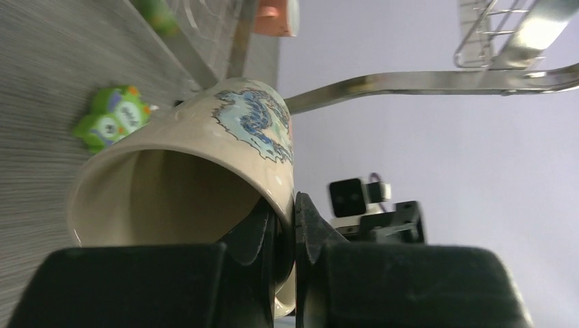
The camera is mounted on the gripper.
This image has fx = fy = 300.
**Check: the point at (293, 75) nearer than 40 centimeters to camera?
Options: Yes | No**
No

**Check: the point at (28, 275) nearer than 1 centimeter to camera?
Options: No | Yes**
No

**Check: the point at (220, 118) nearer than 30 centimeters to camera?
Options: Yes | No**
Yes

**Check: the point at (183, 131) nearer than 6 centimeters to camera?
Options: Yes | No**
No

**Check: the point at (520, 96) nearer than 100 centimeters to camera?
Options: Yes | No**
Yes

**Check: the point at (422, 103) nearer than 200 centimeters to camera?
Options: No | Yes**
Yes

